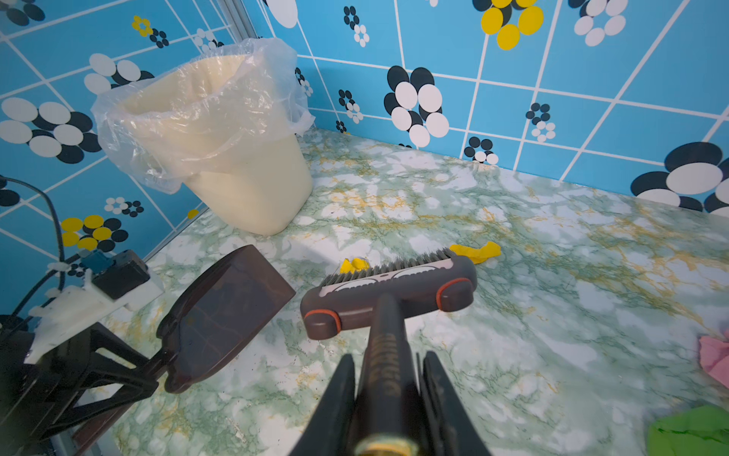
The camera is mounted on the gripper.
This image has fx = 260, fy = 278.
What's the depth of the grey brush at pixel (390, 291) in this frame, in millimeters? About 170 millimeters
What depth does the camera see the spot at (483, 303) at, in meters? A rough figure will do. About 0.39 meters
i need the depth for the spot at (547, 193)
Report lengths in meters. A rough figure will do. About 0.49 meters
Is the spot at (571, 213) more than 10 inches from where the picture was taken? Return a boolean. True
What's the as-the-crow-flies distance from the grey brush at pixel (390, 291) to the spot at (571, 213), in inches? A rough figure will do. About 17 inches
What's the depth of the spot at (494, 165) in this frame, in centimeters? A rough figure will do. About 56 centimeters
